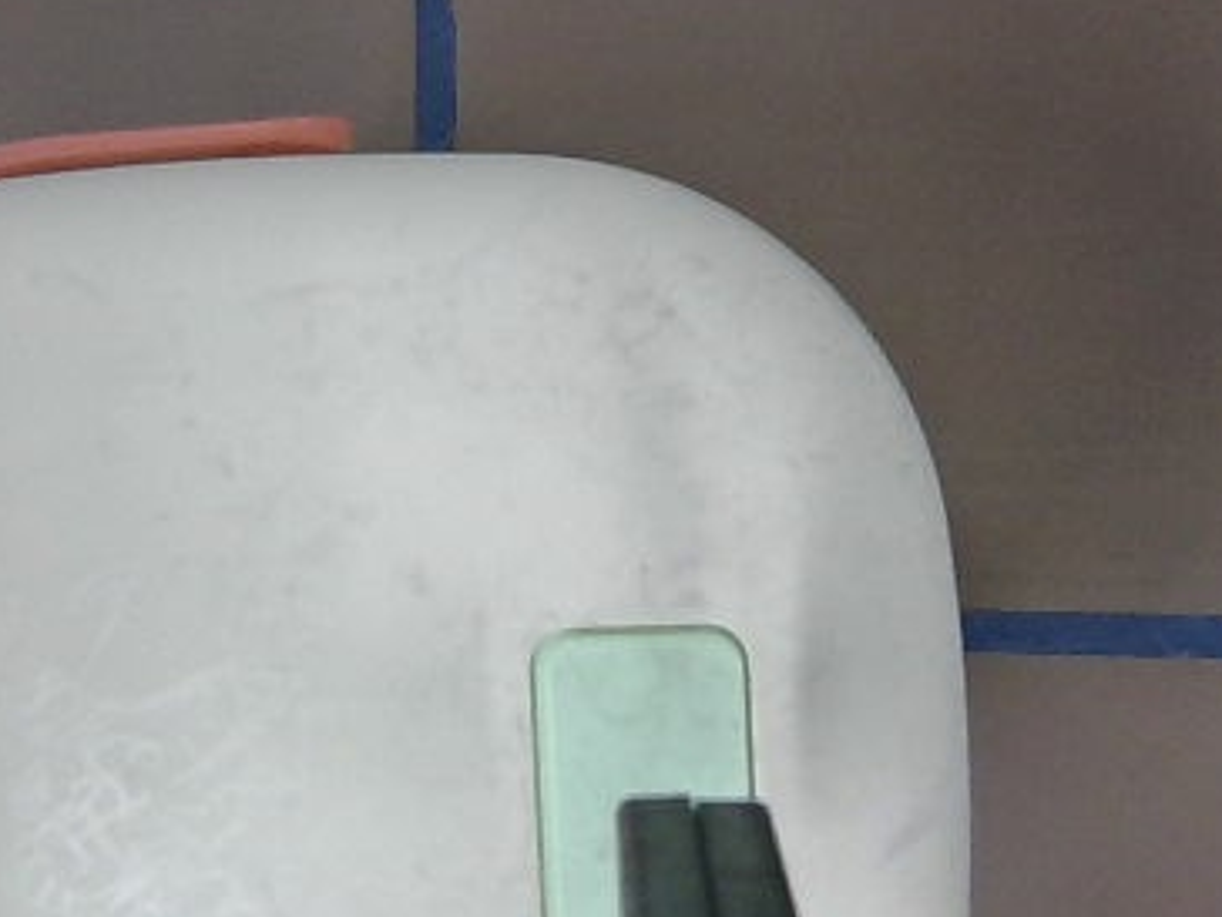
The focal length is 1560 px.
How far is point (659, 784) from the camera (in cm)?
18.6
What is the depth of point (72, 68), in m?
0.393
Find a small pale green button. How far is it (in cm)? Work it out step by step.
Location: (642, 710)
Opposite edges: (537, 797), (751, 787)
Span in the image = √((751 - 537)² + (797 - 787)²) = 214 px
True span ≈ 2.6 cm
Depth = focal length × true span / span in the image = 1560 × 2.6 / 214 = 19.0 cm
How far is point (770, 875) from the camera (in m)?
0.141
